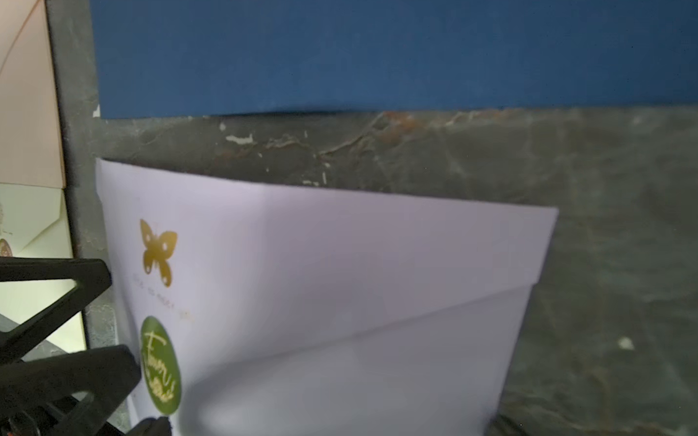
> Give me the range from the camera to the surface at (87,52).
164 mm.
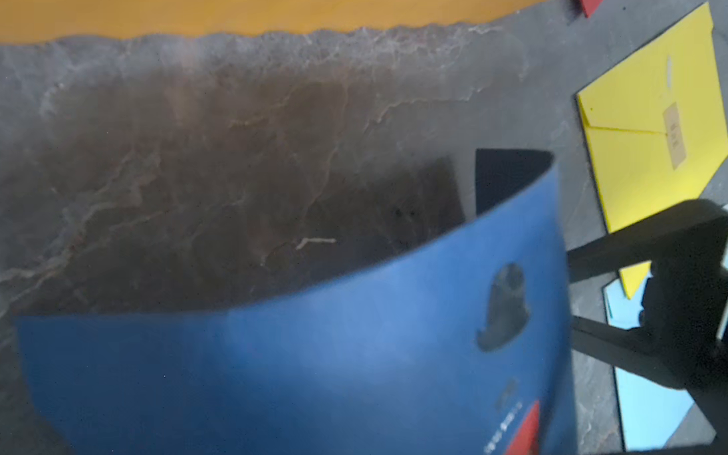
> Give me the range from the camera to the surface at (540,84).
217 mm.
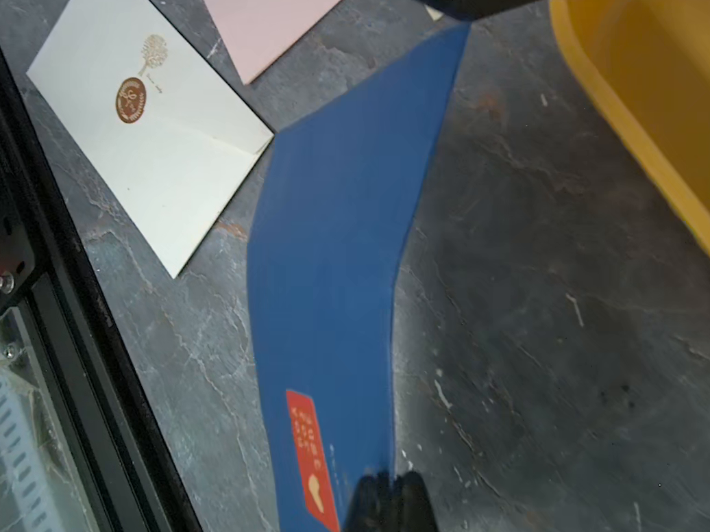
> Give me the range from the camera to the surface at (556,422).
204 mm.
